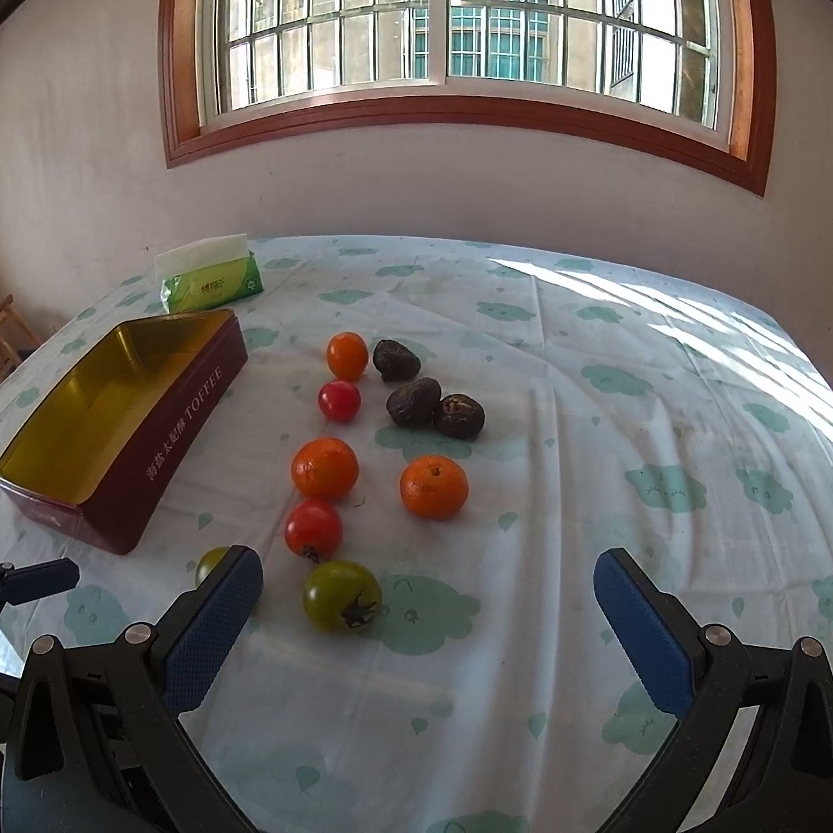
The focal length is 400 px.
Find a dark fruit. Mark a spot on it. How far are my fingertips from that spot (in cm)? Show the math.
Where the fingertips would meet: at (429, 542), depth ≈ 12.9 cm
Dark fruit: at (412, 403), depth ≈ 26.4 cm
Forward = object depth - fingertip depth = 26.4 - 12.9 = 13.5 cm
Right of the fingertips ≈ -1.0 cm
Down from the fingertips ≈ -5.7 cm
Total distance = sqrt(forward^2 + right^2 + down^2) = sqrt(13.5^2 + (-1.0)^2 + (-5.7)^2) = 14.7 cm
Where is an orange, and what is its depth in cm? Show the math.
Position in the image: (433, 484)
Opposite edges: (400, 487), (468, 487)
Span in the image = 468 - 400 = 68 px
Actual span ≈ 3.8 cm
Depth = focal length * actual span / span in the image = 400 * 3.8 / 68 = 22.4 cm
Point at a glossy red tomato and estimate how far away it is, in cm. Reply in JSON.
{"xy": [313, 533], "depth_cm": 19.0}
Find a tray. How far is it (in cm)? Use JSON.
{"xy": [91, 461], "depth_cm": 25.2}
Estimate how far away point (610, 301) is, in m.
0.456
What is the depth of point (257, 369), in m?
0.339
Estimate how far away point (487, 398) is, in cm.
30.5
